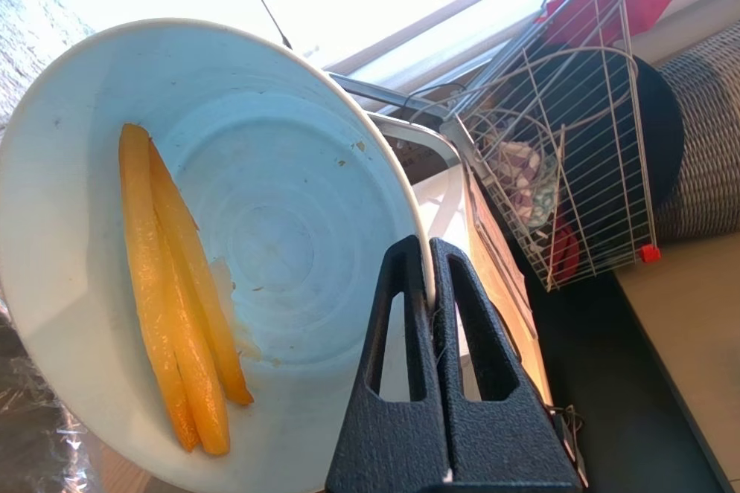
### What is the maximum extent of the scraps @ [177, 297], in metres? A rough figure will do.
0.10 m.

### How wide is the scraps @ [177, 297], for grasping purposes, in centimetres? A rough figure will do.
2 cm.

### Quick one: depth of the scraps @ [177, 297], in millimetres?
149 mm.

